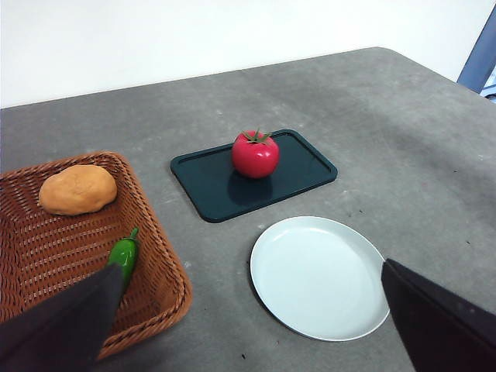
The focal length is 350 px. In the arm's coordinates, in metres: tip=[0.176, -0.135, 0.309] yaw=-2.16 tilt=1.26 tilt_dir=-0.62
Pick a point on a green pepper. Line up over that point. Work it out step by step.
Green pepper: pixel (125, 251)
Spot straight below the gripper: below the image
Offset right in the image ≈ -0.134 m
Offset up in the image ≈ 0.203 m
Image right, in the arm's axes = (cos(yaw), sin(yaw)) = (cos(-2.16), sin(-2.16)) = (-0.556, -0.831)
Image up, in the arm's axes = (-sin(yaw), cos(yaw)) = (0.831, -0.556)
Move = offset right * image right + offset up * image up = -0.134 * (-0.556, -0.831) + 0.203 * (0.831, -0.556) = (0.243, -0.002) m
Goal = tip + move = (0.176, -0.135) + (0.243, -0.002) = (0.419, -0.137) m
Distance to move = sqrt(0.243^2 + (-0.002)^2) = 0.243 m
Lined up to begin with (within 0.02 m)? 0.243 >= 0.02, so no
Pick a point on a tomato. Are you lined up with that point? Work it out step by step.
Tomato: pixel (255, 153)
Spot straight below the gripper: below the image
Offset right in the image ≈ 0.019 m
Offset up in the image ≈ 0.389 m
Image right, in the arm's axes = (cos(yaw), sin(yaw)) = (cos(-2.16), sin(-2.16)) = (-0.556, -0.831)
Image up, in the arm's axes = (-sin(yaw), cos(yaw)) = (0.831, -0.556)
Move = offset right * image right + offset up * image up = 0.019 * (-0.556, -0.831) + 0.389 * (0.831, -0.556) = (0.313, -0.232) m
Goal = tip + move = (0.176, -0.135) + (0.313, -0.232) = (0.489, -0.367) m
Distance to move = sqrt(0.313^2 + (-0.232)^2) = 0.390 m
Lined up (within 0.02 m)? 0.390 >= 0.02, so no
